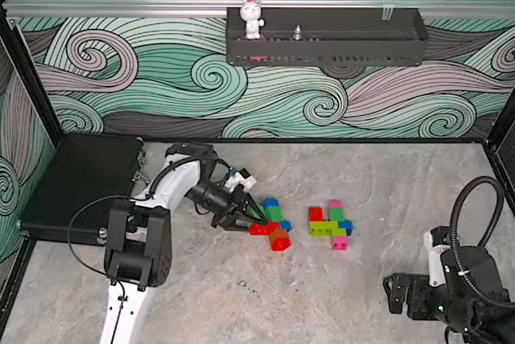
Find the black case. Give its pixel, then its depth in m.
(88, 177), 1.092 m
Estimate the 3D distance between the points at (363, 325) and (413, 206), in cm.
33.7
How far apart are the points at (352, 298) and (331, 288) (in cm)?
4.7
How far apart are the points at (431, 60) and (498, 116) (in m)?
0.285
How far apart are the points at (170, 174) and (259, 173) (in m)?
0.393
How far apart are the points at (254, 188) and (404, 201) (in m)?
0.365
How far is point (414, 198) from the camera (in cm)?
111.2
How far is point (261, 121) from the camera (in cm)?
122.6
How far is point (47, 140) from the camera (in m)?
1.226
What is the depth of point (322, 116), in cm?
122.9
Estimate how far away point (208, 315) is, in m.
0.920
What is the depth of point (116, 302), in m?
0.695
